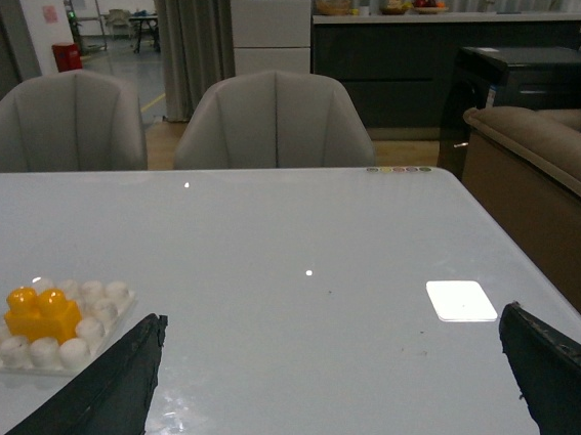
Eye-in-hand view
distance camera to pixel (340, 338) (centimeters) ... 45.4
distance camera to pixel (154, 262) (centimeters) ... 58.5
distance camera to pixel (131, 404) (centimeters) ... 8.1
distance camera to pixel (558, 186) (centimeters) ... 112.9
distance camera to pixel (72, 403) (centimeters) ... 6.8
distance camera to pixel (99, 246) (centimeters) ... 62.7
